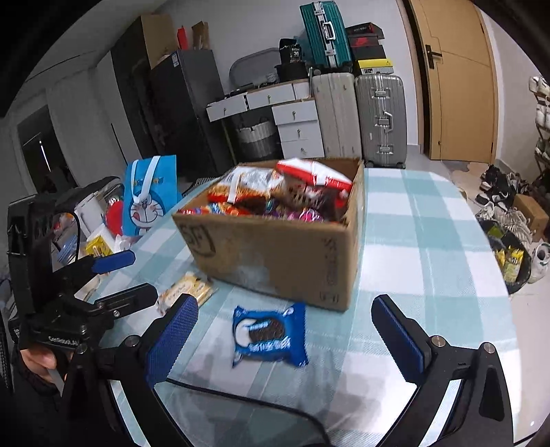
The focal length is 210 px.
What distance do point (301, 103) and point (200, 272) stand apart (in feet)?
5.490

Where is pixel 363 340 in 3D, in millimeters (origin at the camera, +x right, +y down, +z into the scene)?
(82, 107, 190)

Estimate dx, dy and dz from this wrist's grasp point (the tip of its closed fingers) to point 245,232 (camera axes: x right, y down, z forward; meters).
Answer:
(-0.038, -0.041, 0.065)

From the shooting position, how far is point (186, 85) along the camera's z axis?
1588 mm

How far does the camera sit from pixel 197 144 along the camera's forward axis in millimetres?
2066

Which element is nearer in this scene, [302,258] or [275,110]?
[302,258]

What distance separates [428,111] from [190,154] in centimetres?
271.2

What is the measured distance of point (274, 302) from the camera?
0.255m

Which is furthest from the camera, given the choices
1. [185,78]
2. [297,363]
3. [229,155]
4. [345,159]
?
[229,155]

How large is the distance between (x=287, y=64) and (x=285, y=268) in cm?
188.7

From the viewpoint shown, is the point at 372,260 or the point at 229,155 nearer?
the point at 372,260

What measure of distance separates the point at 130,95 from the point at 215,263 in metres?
3.323

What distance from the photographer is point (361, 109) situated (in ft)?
4.493

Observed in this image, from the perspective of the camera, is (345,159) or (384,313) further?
(345,159)

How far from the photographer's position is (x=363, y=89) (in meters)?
1.247

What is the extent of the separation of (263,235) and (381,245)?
19.2cm

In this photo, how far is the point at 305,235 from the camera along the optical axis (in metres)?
0.166

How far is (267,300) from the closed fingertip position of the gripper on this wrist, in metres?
0.139

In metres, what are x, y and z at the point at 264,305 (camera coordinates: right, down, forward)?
(-0.025, 0.085, 0.254)

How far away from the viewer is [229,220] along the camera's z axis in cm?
19.6

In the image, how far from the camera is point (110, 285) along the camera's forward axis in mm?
351

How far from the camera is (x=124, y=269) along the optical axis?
1.269 feet

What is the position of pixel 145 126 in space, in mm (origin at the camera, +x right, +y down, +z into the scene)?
(-1944, -1555, 2152)

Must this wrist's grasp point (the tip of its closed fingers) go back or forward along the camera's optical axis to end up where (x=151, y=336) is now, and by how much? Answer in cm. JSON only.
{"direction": "back", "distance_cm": 6.1}

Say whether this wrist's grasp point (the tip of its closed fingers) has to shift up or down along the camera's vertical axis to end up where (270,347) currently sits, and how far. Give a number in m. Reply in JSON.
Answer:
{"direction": "down", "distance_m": 0.069}

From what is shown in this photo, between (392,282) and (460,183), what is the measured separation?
175.8 centimetres

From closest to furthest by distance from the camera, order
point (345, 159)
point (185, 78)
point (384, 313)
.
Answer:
point (384, 313) < point (345, 159) < point (185, 78)
